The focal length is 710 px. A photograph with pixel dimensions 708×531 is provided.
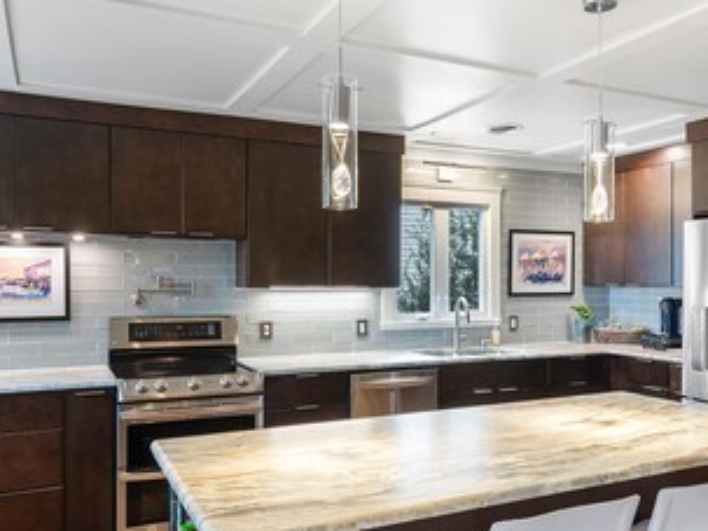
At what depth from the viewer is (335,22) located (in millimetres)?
2765

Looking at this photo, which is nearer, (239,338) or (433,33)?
(433,33)

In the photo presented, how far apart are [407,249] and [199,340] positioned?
66.4 inches

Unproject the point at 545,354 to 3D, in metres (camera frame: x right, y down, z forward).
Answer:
(1.35, 0.63, 4.87)

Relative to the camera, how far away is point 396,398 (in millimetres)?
4398

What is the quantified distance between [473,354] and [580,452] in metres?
2.84

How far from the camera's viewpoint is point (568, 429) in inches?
91.9

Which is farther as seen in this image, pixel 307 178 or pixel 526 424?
pixel 307 178

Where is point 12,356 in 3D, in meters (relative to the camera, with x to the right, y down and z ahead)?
(-1.92, 0.53, 4.13)

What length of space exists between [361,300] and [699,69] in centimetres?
261

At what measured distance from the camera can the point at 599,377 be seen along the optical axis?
5.05 metres

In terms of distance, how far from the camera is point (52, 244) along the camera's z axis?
13.8 feet

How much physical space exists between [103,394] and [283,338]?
1.32m

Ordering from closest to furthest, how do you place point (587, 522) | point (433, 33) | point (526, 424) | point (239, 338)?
point (587, 522), point (526, 424), point (433, 33), point (239, 338)

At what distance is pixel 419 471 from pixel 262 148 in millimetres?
2946

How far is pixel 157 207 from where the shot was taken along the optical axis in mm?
4161

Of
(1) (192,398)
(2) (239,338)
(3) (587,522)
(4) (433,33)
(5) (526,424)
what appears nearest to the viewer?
(3) (587,522)

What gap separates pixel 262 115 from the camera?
4.33 metres

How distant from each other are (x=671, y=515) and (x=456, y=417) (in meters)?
0.96

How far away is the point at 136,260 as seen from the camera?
4385mm

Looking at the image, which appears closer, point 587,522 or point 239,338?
point 587,522

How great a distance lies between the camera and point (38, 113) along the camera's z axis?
3.92 metres

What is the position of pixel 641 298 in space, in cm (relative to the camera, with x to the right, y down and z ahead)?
(235, 27, 564)
